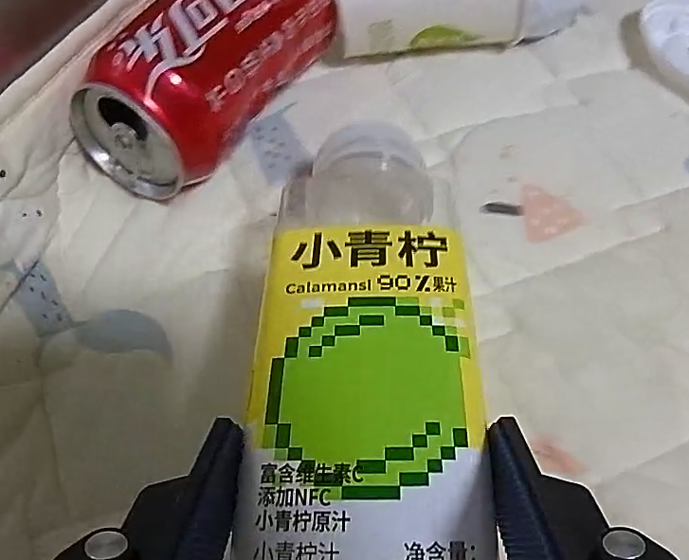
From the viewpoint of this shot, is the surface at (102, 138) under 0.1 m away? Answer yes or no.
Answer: No
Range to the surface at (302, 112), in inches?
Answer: Around 9.8 in.
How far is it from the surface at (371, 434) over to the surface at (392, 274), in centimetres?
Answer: Approximately 3.9 cm.
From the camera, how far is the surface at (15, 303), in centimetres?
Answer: Depth: 19.0 cm.
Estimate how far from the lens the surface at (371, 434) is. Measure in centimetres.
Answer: Estimated at 10.8 cm.
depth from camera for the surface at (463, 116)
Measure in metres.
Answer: It's 0.244 m away.
